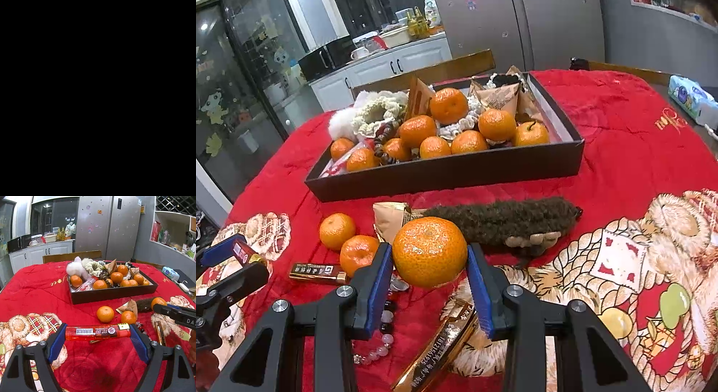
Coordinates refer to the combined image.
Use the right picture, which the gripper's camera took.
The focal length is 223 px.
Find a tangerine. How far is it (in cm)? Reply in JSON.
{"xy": [430, 252], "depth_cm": 10.1}
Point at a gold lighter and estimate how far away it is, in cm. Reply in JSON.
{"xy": [440, 355], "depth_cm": 10.9}
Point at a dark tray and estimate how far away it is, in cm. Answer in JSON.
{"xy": [448, 172], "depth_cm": 20.6}
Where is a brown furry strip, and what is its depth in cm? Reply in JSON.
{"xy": [505, 217], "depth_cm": 14.1}
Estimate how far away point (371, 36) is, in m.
1.554
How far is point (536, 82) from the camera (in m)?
0.274
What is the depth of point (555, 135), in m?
0.223
